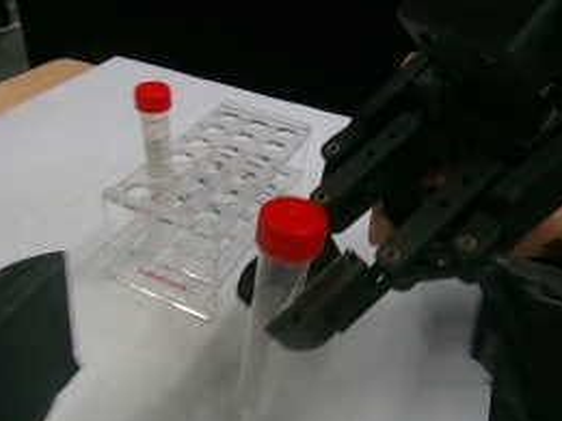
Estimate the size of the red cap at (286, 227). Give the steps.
Physical size ≈ 2.1 cm
Opposite edges: (258, 222), (325, 236)
Size in pixels = √((325 - 258)² + (236 - 222)²) = 68 px
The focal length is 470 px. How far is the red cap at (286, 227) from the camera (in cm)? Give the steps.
Depth = focal length · physical size / size in pixels = 470 · 2.1 / 68 = 14.5 cm
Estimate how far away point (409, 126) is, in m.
0.175
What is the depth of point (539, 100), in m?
0.142
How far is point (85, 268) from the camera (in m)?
0.334
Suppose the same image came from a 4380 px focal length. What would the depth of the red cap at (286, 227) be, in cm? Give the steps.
Depth = focal length · physical size / size in pixels = 4380 · 2.1 / 68 = 135.3 cm
